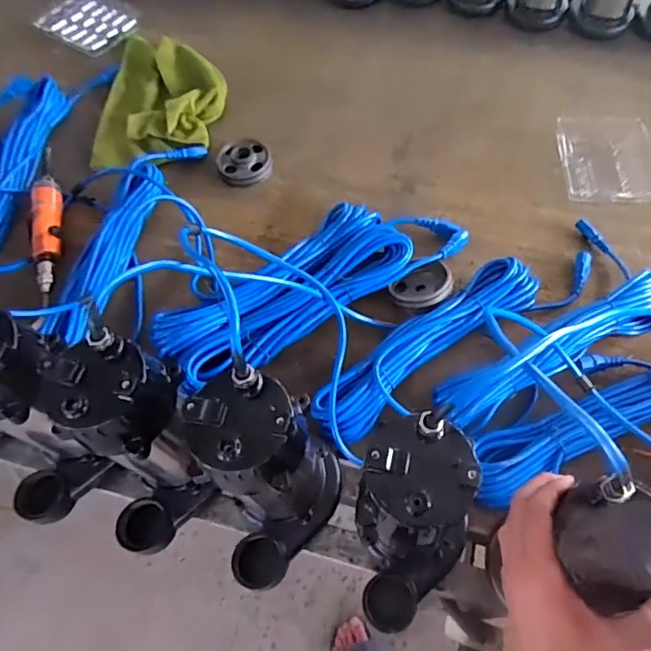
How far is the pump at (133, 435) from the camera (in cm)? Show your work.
Edge pixels: (51, 356), (167, 546)
Real size ≈ 21.7 cm
Size in the image = √((167 − 51)² + (546 − 356)²) = 223 px
Focal length ≈ 510 px
Distance from the camera = focal length × real size / size in the image = 510 × 21.7 / 223 = 49.6 cm
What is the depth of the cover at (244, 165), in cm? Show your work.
Edge pixels: (215, 162), (273, 162)
Real size ≈ 9.5 cm
Size in the image = 273 − 215 = 58 px
Distance from the camera = focal length × real size / size in the image = 510 × 9.5 / 58 = 83.5 cm
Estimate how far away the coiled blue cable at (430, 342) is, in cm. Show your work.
Edge pixels: (323, 425), (526, 264)
Real size ≈ 33.5 cm
Size in the image = √((526 − 323)² + (425 − 264)²) = 259 px
Distance from the camera = focal length × real size / size in the image = 510 × 33.5 / 259 = 66.0 cm
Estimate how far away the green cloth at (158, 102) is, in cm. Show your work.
Edge pixels: (103, 106), (225, 106)
Real size ≈ 21.9 cm
Size in the image = 225 − 103 = 122 px
Distance from the camera = focal length × real size / size in the image = 510 × 21.9 / 122 = 91.5 cm
